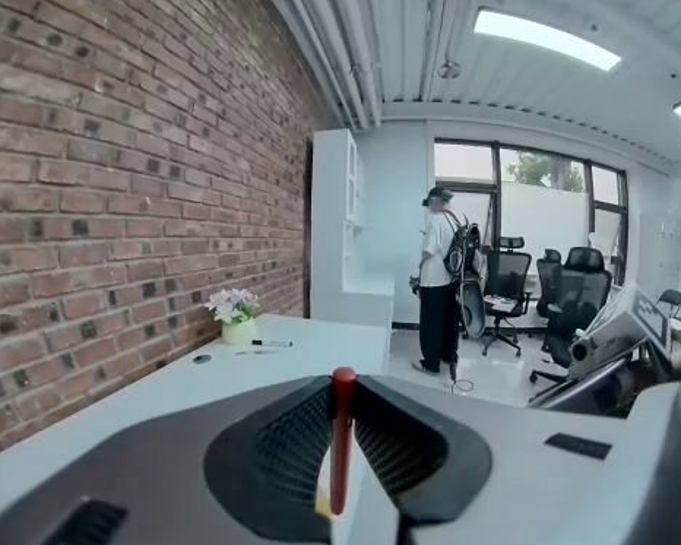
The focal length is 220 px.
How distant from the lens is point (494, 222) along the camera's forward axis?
2.469m

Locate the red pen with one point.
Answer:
(341, 439)

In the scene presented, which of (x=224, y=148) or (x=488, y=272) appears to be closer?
(x=224, y=148)

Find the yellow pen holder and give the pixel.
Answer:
(320,500)

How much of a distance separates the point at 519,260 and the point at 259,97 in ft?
9.135

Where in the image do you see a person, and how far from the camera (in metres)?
(442, 281), 1.633 metres

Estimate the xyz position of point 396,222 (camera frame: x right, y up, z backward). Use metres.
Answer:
(0.672, 0.595, -2.542)

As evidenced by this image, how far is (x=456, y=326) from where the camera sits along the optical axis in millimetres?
1672

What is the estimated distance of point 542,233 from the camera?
7.668 feet

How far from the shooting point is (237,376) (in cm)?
53.7

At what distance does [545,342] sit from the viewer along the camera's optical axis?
5.347 ft

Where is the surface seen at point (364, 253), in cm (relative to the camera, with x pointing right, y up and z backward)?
(29.4, 23.2, -266.4)

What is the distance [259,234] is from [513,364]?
2.407 metres

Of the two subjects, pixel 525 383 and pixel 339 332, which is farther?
pixel 525 383

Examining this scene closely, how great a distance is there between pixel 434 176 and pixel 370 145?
87.5cm

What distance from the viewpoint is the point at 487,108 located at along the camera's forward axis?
2.008 m

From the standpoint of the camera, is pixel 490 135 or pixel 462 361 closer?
pixel 462 361

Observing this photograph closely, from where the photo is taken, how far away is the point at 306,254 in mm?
1616

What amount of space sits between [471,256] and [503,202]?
5.359 feet

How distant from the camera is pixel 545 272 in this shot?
77.32 inches
